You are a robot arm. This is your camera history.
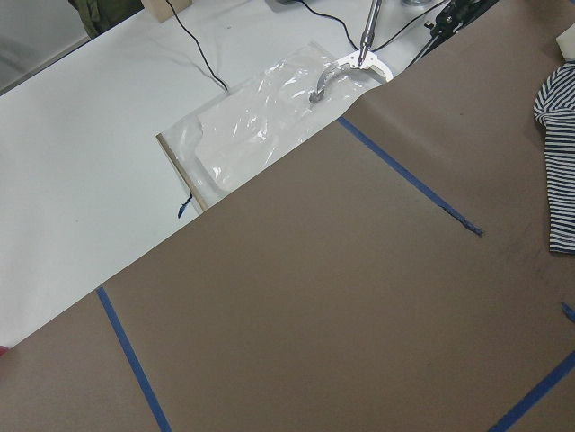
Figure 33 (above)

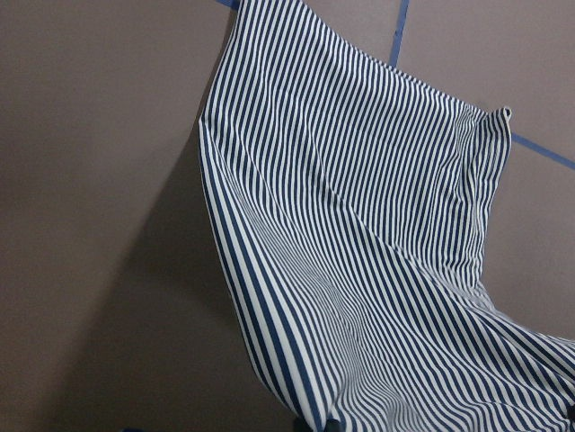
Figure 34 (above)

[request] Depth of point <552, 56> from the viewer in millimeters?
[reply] Around 553 mm.
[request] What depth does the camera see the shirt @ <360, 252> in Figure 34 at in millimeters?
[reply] The depth is 441 mm.
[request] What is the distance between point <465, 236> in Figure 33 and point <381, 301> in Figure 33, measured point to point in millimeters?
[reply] Roughly 125 mm.
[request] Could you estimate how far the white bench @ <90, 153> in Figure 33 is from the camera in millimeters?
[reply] 814 mm, roughly.
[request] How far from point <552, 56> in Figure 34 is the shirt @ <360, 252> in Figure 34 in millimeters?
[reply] Looks like 390 mm.
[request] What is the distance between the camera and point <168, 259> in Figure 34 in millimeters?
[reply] Point <168, 259> in Figure 34 sits about 365 mm away.
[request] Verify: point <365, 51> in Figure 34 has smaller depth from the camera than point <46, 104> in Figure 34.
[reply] no
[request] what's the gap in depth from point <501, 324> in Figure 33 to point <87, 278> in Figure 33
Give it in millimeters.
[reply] Estimated 246 mm.
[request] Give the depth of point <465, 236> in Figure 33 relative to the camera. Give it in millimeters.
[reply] It's roughly 483 mm from the lens.
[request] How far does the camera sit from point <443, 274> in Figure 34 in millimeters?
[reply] About 469 mm from the camera.
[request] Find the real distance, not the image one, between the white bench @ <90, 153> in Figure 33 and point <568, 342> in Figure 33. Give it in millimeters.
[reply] Roughly 815 mm.
